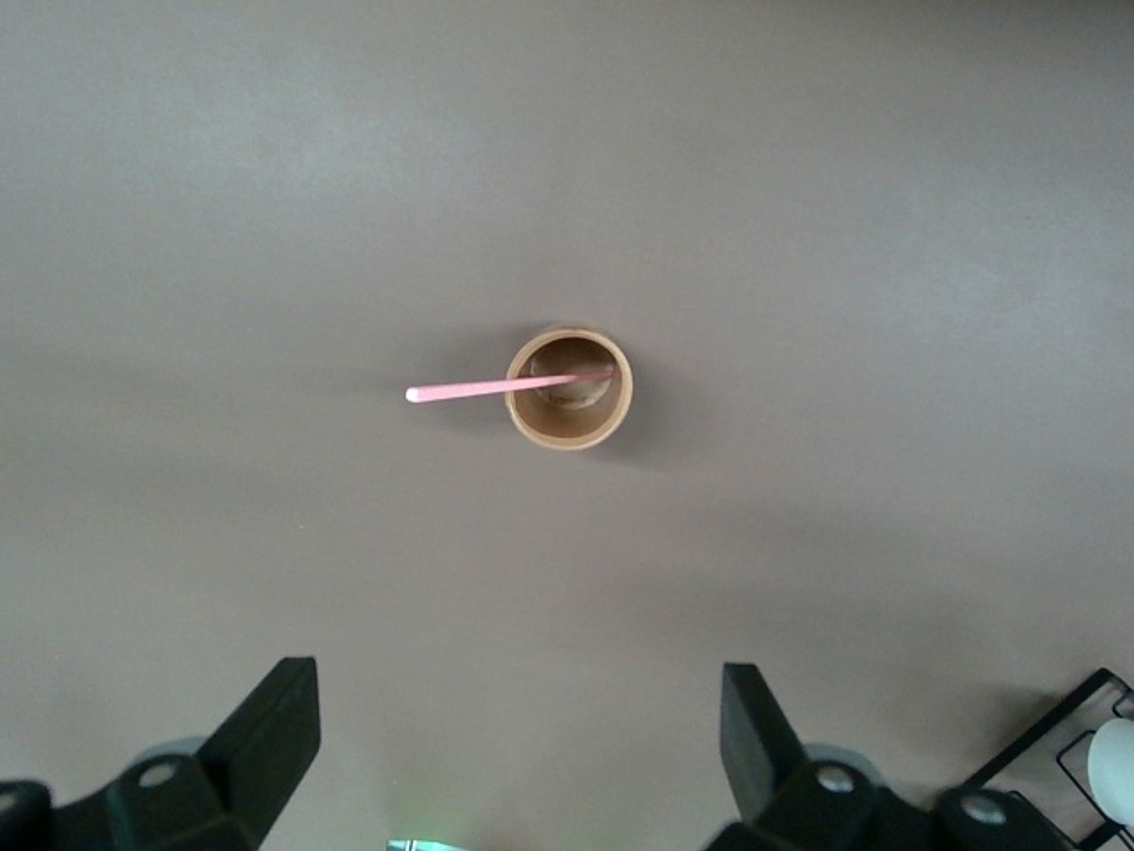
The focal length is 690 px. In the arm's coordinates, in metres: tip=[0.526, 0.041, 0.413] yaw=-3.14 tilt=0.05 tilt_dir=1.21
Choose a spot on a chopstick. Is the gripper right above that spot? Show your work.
Chopstick: at (498, 383)
Where the gripper would land: (559, 444)
Offset right in the image ≈ -0.035 m
Offset up in the image ≈ 0.044 m
Image right, in the arm's axes = (cos(yaw), sin(yaw)) = (cos(-3.14), sin(-3.14)) = (-1.000, -0.002)
Image up, in the arm's axes = (-sin(yaw), cos(yaw)) = (0.002, -1.000)
Move = offset right · image right + offset up · image up = -0.035 · (-1.000, -0.002) + 0.044 · (0.002, -1.000) = (0.035, -0.044) m
New position = tip + move = (0.526, 0.041) + (0.035, -0.044) = (0.561, -0.003) m
Length of the move = √(0.035² + (-0.044)²) = 0.056 m
Lined up (within 0.02 m)? 0.056 ≥ 0.02, so no
